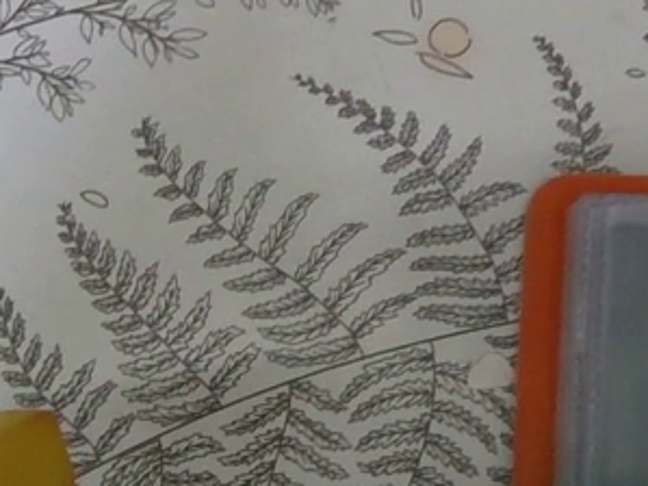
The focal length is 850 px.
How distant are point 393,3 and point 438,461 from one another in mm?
79

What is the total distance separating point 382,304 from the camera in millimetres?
145

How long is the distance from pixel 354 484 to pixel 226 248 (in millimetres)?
45

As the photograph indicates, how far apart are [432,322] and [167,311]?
4.5cm

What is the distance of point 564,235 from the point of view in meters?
0.139

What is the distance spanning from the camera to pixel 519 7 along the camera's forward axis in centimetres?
14.5

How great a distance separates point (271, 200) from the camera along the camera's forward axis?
15.0 cm

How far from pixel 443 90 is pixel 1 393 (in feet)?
0.297

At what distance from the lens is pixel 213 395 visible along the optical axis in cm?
15.0

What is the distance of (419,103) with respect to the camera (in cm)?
14.7

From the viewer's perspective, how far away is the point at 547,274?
0.139m

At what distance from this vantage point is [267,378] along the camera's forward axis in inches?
5.83

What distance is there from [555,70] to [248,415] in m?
0.078

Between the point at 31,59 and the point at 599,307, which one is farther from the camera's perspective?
the point at 31,59

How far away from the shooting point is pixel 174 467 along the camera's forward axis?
0.492ft

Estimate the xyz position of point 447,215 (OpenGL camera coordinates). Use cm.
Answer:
(2.1, 0.5, -14.4)

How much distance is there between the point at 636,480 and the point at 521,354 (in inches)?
1.03

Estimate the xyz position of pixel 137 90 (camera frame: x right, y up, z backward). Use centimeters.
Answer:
(-3.3, 2.8, -15.7)

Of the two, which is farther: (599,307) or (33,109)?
(33,109)

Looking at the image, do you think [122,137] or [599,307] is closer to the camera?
[599,307]

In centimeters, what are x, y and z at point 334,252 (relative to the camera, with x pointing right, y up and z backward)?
(0.2, -0.1, -14.8)
